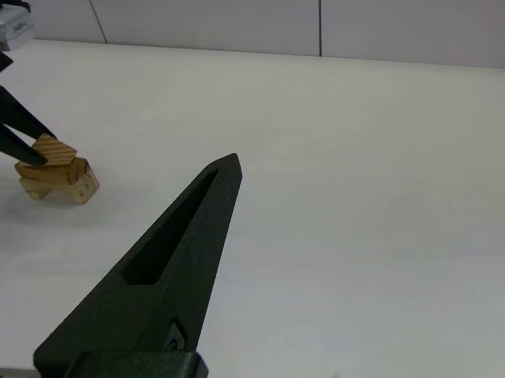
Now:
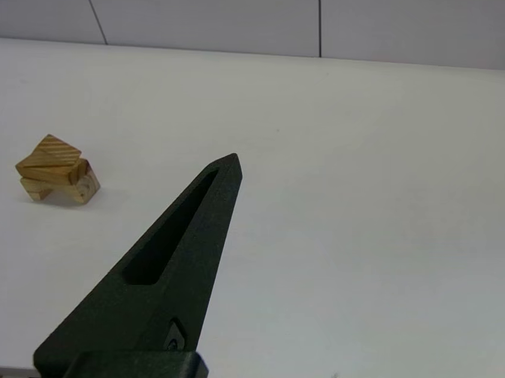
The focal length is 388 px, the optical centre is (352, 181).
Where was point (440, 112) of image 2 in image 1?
[440, 111]
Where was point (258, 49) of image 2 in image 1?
[258, 48]
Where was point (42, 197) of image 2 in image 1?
[41, 197]
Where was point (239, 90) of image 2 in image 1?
[239, 88]
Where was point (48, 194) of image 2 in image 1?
[47, 193]
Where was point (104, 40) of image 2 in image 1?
[104, 39]
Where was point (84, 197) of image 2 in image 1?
[83, 197]
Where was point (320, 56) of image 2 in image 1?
[320, 55]
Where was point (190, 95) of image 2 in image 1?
[190, 94]
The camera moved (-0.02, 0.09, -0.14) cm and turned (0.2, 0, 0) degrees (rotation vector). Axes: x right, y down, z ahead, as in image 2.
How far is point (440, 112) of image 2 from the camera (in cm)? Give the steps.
Same point in image 1: (440, 111)
Lens distortion: small
With the camera's turn undone = (440, 111) rotated by (-0.2, 0, 0) degrees = (440, 112)
Disparity in x = 440 - 440 = 0 px, too small to triangulate
Depth: about 59.9 cm
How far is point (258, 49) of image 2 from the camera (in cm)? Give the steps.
Same point in image 1: (258, 48)
Lens distortion: small
With the camera's turn undone = (258, 48) rotated by (-0.2, 0, 0) degrees = (258, 50)
Disparity in y = 50 - 49 = 1 px, too small to triangulate
Depth: about 72.1 cm
